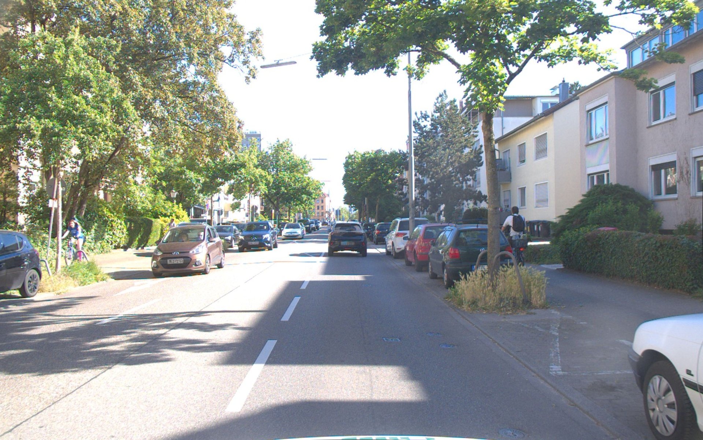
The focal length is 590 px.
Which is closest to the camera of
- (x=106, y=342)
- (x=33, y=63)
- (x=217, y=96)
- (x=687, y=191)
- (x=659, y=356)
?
(x=659, y=356)

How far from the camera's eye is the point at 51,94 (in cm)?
1481

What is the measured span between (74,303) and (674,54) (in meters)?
11.9

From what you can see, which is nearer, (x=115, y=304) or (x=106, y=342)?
(x=106, y=342)

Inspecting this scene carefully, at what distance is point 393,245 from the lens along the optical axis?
25.5 metres

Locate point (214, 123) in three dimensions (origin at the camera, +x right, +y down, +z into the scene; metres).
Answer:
(-7.36, -4.57, 30.55)

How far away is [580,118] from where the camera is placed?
31305 mm

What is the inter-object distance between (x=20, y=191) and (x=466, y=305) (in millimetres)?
28299

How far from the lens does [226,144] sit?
30.5 metres

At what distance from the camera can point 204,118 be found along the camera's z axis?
30.0m

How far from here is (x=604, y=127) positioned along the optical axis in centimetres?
2875

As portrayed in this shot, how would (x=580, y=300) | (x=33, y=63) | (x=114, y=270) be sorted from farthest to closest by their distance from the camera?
(x=114, y=270)
(x=33, y=63)
(x=580, y=300)

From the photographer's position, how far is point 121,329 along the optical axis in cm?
879

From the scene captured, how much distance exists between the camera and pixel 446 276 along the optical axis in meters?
13.7

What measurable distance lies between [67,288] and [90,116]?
419cm

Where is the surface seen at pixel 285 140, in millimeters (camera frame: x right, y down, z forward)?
(-8936, -8921, 73597)

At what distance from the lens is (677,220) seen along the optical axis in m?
24.2

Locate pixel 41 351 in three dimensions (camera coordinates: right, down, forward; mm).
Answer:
(-3929, 1594, 7355)

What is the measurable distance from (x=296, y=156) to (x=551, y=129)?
42146 mm

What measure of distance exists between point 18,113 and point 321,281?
8.93 m

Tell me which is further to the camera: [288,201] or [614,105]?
[288,201]

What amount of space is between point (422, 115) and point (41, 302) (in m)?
39.3

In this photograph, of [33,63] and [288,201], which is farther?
[288,201]
